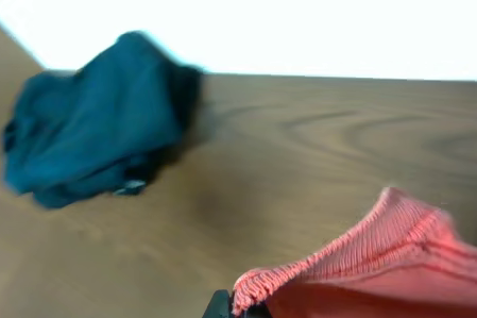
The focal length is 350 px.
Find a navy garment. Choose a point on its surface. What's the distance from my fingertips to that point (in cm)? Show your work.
Where the fingertips would meet: pixel (232, 316), depth ≈ 9.5 cm
Navy garment: pixel (96, 127), depth ≈ 51.6 cm
Ahead = object depth - fingertip depth = 51.6 - 9.5 = 42.1 cm
Right of the fingertips ≈ -20.6 cm
Down from the fingertips ≈ -12.9 cm
Distance = sqrt(ahead^2 + right^2 + down^2) = sqrt(42.1^2 + (-20.6)^2 + (-12.9)^2) = 48.6 cm
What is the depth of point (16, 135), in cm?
53.3
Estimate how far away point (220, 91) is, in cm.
59.9
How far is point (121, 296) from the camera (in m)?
0.462
